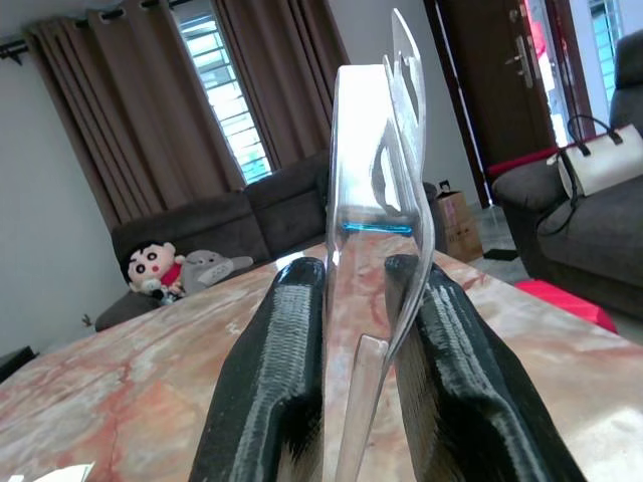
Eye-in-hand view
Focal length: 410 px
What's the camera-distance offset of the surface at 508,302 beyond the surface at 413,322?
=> 34.6 centimeters
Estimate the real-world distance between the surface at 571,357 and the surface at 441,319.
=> 30.8 centimeters
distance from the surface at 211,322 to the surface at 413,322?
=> 66.7 centimeters
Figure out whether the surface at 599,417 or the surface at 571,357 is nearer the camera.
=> The surface at 599,417
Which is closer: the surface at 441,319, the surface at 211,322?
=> The surface at 441,319
